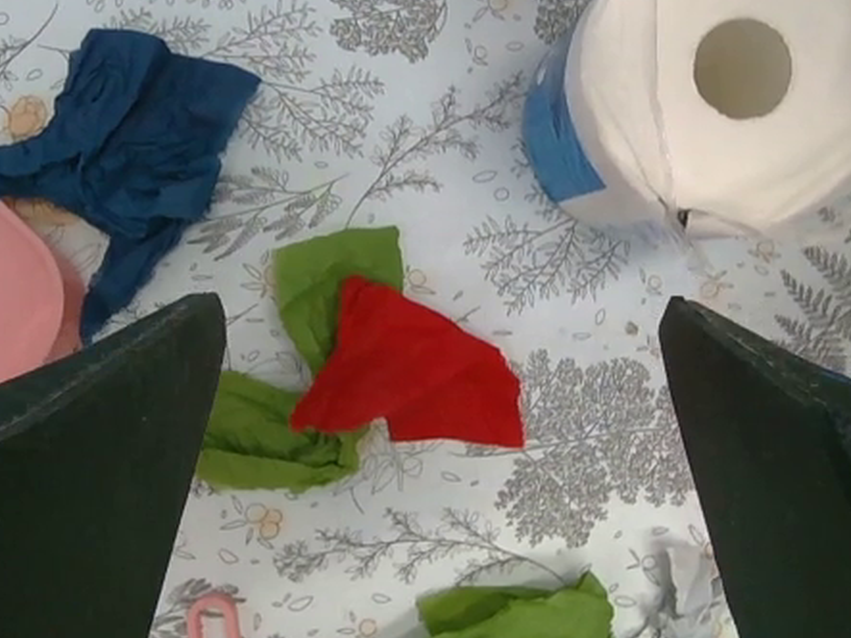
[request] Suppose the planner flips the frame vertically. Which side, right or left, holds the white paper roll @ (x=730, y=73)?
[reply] right
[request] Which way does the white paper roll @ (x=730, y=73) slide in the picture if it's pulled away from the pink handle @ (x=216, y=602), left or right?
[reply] right
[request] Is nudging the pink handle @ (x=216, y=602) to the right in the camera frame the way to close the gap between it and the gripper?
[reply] yes
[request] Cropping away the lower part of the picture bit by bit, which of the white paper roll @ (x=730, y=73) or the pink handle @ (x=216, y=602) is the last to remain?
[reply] the white paper roll
